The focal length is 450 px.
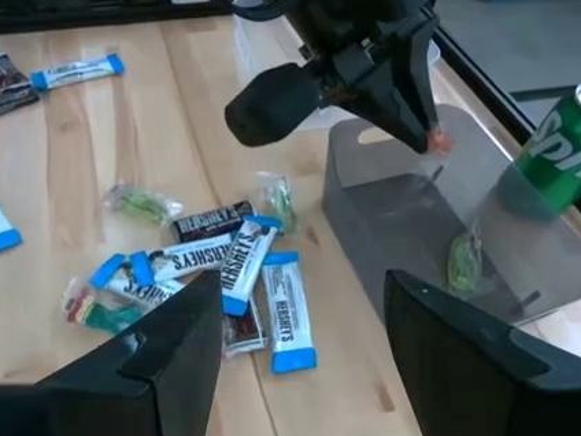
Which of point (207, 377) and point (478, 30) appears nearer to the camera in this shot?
point (207, 377)

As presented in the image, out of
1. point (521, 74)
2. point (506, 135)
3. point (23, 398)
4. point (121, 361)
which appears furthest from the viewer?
point (521, 74)

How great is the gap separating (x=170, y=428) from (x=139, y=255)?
0.300 metres

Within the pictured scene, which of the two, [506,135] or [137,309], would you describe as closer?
[137,309]

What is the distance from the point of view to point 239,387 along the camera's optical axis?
30.9cm

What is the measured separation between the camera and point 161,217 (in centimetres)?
37.6

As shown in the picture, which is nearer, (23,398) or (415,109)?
(23,398)

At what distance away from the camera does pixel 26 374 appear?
0.293m

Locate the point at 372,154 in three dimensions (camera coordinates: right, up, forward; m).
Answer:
(0.074, 0.058, 0.411)

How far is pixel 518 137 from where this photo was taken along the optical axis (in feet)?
1.664

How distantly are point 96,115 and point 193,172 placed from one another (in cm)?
12.7

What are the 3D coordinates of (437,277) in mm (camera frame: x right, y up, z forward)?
(124, -50, 382)

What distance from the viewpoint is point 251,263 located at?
1.141ft

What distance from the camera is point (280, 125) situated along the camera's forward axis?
23.6cm

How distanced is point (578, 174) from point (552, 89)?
2.032m

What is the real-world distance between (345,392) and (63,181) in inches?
11.83

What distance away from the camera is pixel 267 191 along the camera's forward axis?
41.3cm

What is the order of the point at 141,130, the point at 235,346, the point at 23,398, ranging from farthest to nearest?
the point at 141,130 → the point at 235,346 → the point at 23,398

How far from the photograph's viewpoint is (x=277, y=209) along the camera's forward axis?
1.287 feet

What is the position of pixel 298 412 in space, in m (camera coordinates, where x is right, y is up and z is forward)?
(0.005, -0.132, 0.305)

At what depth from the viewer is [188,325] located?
7.3cm

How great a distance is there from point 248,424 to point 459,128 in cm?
30.2
